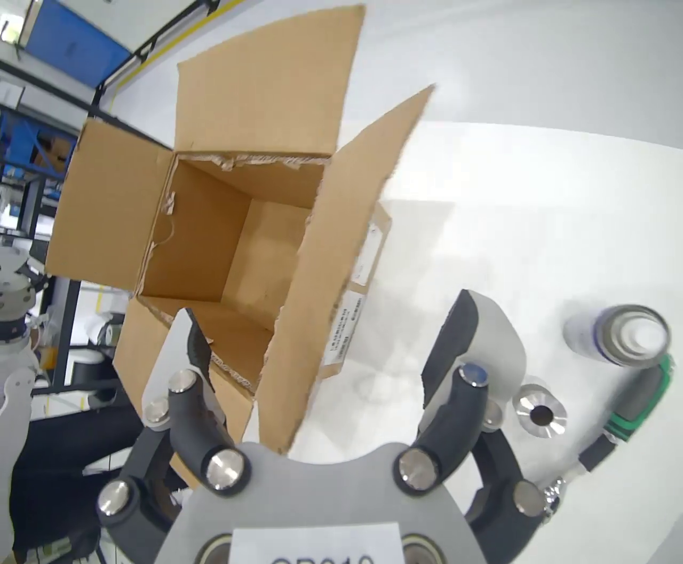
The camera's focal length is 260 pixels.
the point at (396, 67) distance from viewpoint (inches) = 42.5
farther from viewpoint the point at (387, 90) vs the point at (589, 175) = point at (387, 90)
camera range gap the point at (72, 519) over the point at (545, 538) (inches) = 14.0
3D dist the point at (262, 110) to the point at (545, 538) (inches) = 20.6
depth to the point at (324, 161) (inches) = 9.0
